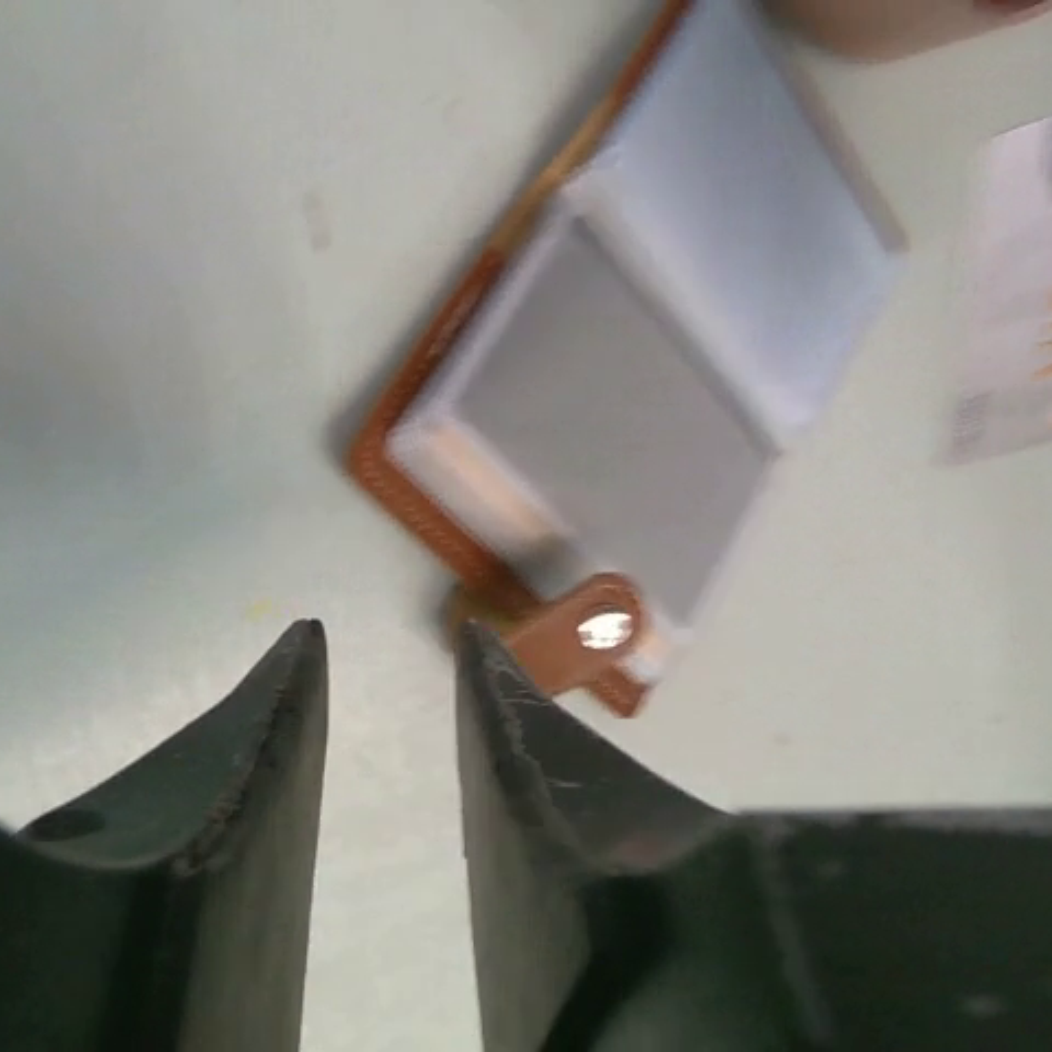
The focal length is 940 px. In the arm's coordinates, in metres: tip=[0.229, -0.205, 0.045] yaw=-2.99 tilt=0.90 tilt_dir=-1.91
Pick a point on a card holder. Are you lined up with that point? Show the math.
Card holder: pixel (630, 356)
Going straight down, the gripper lands at: (281, 599)
Offset right in the picture ≈ 0.083 m
Offset up in the picture ≈ 0.049 m
Picture right, in the arm's axes = (cos(yaw), sin(yaw)) = (cos(-2.99), sin(-2.99)) = (-0.989, -0.151)
Picture up, in the arm's axes = (-sin(yaw), cos(yaw)) = (0.151, -0.989)
Move = offset right × picture right + offset up × picture up = 0.083 × (-0.989, -0.151) + 0.049 × (0.151, -0.989) = (-0.075, -0.061) m
New position = tip + move = (0.229, -0.205) + (-0.075, -0.061) = (0.154, -0.266) m
Distance to move = √((-0.075)² + (-0.061)²) = 0.097 m
Lined up (within 0.02 m)? 0.097 ≥ 0.02, so no
